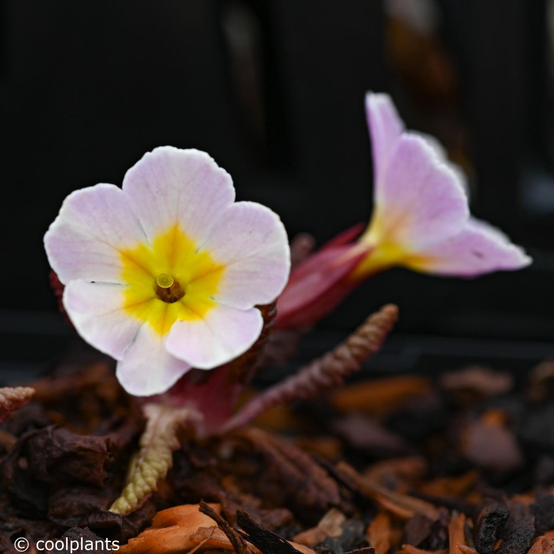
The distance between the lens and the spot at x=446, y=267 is 0.158 m.
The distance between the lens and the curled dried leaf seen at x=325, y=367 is 0.156 m.
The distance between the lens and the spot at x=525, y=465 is 0.177 m.
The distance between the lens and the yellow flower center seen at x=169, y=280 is 0.133 m.
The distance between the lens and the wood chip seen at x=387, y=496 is 0.156 m.
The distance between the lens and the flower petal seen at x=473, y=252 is 0.154 m.
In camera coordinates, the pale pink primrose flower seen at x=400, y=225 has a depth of 0.156 m.
